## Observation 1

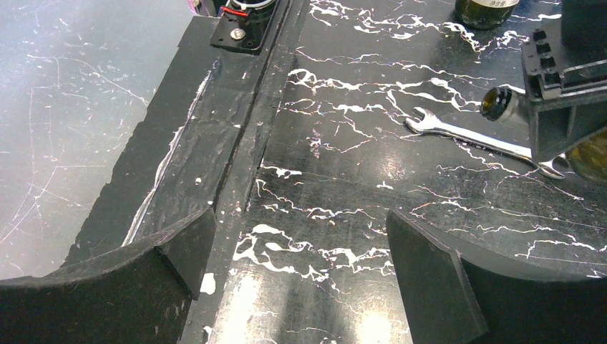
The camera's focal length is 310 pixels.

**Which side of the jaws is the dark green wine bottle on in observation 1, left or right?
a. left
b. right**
b. right

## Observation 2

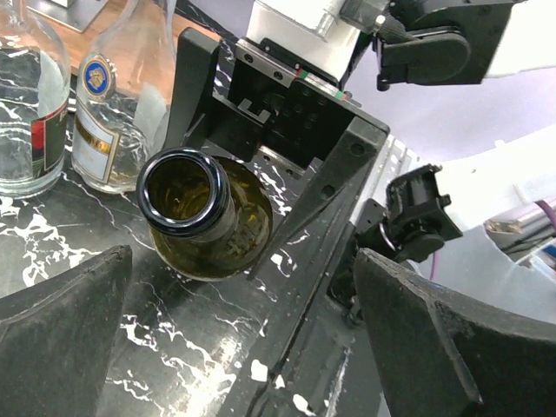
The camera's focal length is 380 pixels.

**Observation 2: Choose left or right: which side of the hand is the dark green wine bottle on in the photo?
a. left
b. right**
a. left

